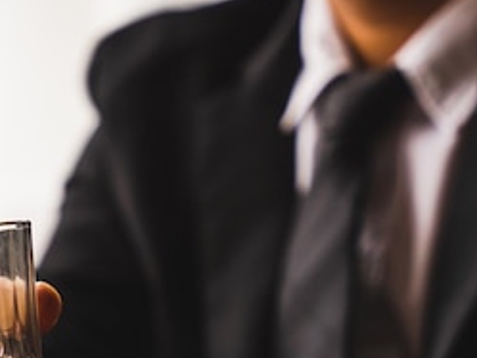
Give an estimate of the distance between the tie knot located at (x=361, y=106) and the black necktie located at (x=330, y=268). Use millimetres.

Around 81 mm

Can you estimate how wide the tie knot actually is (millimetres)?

Around 32 mm

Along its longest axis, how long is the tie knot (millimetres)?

Around 49 mm

